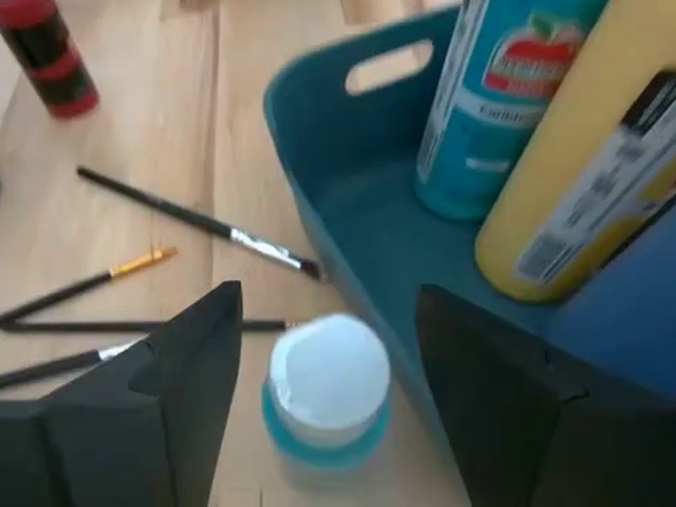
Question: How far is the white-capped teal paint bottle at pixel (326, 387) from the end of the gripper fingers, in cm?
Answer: 1.5

